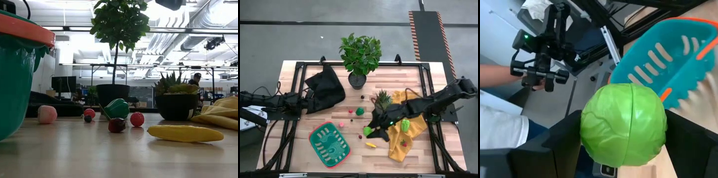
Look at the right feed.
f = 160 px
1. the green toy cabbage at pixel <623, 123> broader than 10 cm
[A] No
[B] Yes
A
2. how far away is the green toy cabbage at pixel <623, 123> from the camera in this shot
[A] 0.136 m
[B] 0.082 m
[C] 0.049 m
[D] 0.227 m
B
